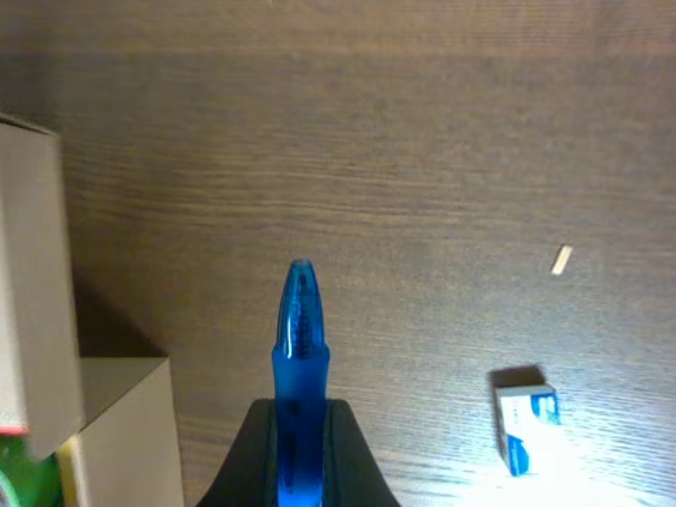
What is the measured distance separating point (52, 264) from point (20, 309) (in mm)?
27

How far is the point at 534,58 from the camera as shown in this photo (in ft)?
0.840

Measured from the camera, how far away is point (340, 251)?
0.280 m

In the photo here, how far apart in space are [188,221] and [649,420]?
304 millimetres

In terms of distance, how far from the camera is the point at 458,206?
0.271m

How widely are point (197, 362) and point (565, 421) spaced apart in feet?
0.766

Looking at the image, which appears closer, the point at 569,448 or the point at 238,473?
the point at 238,473

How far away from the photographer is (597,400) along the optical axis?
28.4 centimetres

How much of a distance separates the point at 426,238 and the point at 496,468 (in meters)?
0.153

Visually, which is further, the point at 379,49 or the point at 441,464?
the point at 441,464

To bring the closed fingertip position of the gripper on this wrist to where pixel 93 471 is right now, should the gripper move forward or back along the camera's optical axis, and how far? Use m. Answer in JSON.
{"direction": "forward", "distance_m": 0.118}

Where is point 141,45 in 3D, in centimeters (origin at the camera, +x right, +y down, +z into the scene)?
(-12.0, -12.7, 26.8)

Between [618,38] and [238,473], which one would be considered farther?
[618,38]

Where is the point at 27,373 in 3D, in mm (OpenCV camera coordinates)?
(-123, 48, 171)

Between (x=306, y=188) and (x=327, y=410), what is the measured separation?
0.667 feet

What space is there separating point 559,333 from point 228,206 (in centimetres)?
21.3

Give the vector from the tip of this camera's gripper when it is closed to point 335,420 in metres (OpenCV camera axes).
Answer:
(0.007, -0.005, -0.014)

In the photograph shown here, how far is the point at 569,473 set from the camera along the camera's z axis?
0.293 meters

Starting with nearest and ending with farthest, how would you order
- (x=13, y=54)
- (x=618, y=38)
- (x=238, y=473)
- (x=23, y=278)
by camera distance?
(x=238, y=473) < (x=23, y=278) < (x=618, y=38) < (x=13, y=54)

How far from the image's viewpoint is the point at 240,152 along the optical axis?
27.5cm

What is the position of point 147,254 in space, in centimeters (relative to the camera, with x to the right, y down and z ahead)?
(-12.5, 0.0, 28.9)

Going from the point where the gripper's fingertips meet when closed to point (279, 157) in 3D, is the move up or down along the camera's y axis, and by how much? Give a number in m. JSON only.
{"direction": "up", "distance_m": 0.093}

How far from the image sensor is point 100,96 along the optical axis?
27.5 cm

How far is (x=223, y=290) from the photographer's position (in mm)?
290

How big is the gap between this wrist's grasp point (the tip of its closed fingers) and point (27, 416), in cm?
14.0

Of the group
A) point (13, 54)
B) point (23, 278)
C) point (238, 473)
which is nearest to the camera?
point (238, 473)

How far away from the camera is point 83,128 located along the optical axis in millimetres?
279
